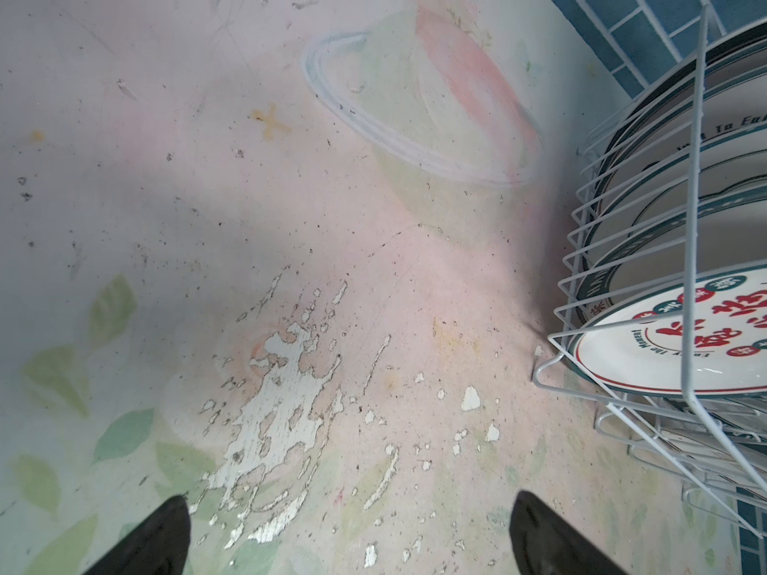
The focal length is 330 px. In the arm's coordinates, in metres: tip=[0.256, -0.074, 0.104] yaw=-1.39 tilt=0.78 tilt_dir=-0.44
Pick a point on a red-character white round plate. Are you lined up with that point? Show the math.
Red-character white round plate: pixel (640, 355)
Spot straight below the gripper: (253, 442)
Error right in the picture ≈ 0.275 m
Error up in the picture ≈ 0.046 m
Picture right, in the arm's axes = (cos(yaw), sin(yaw)) = (cos(-1.39), sin(-1.39)) = (0.180, -0.984)
Picture up, in the arm's axes = (-sin(yaw), cos(yaw)) = (0.984, 0.180)
Move = error right × picture right + error up × picture up = 0.275 × (0.180, -0.984) + 0.046 × (0.984, 0.180) = (0.095, -0.262) m
Target = tip + move = (0.256, -0.074) + (0.095, -0.262) = (0.351, -0.336) m
Length of the move = √(0.095² + (-0.262)²) = 0.279 m
Lined up (within 0.02 m)? 0.279 ≥ 0.02, so no
